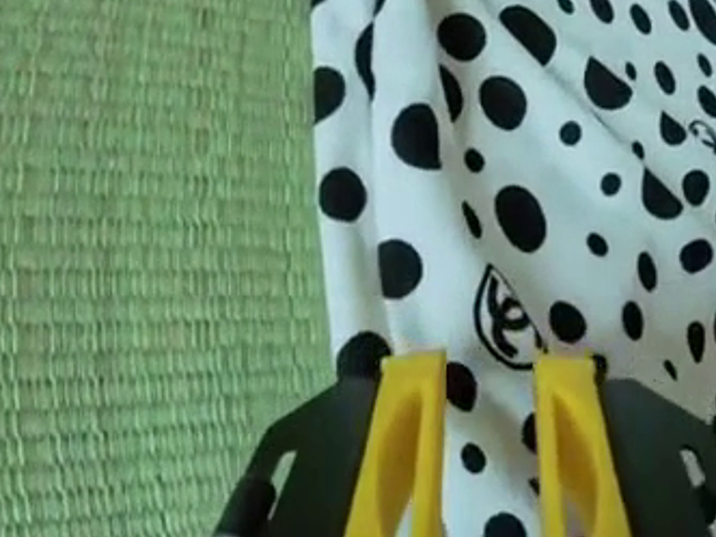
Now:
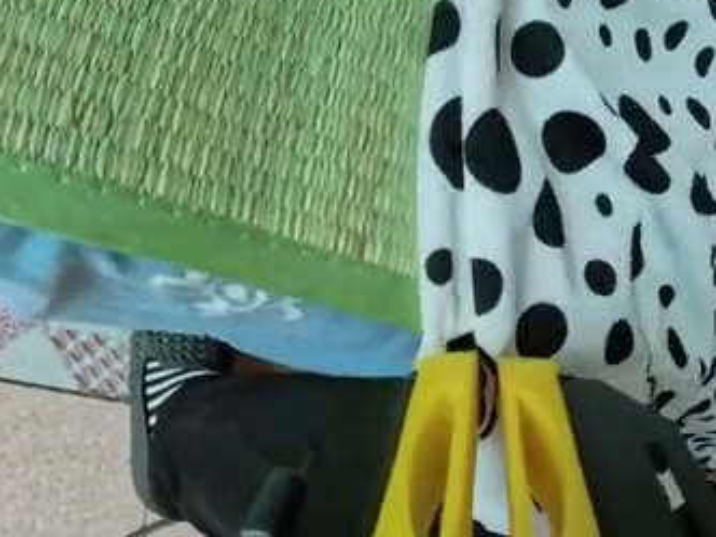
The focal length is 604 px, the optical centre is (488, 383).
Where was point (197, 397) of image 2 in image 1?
out of view
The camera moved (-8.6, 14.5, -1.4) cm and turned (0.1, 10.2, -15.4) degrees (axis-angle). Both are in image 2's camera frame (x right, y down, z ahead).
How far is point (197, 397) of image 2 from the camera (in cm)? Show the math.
Match in image 1: out of view, so can't triangulate
Estimated depth ≈ 49.5 cm
